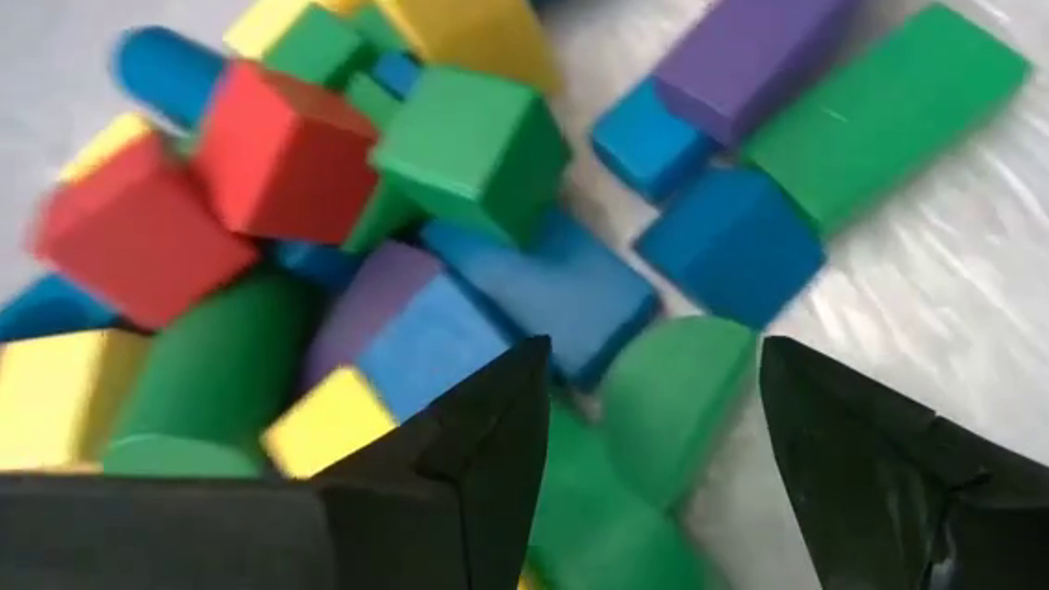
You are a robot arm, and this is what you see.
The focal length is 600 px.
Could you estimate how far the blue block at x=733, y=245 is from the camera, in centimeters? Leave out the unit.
13.7
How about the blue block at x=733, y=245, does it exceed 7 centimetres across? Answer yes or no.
No
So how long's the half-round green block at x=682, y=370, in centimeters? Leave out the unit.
3.7
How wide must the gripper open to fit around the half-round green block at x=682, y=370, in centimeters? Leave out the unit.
2.5
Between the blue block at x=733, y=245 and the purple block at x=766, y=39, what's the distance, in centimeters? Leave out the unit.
4.8
